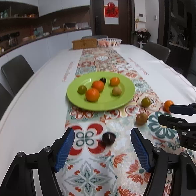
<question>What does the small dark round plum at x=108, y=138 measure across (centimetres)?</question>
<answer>2.6</answer>
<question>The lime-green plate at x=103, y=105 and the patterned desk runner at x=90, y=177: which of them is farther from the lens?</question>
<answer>lime-green plate</answer>
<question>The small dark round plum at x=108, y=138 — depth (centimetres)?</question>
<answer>18.6</answer>
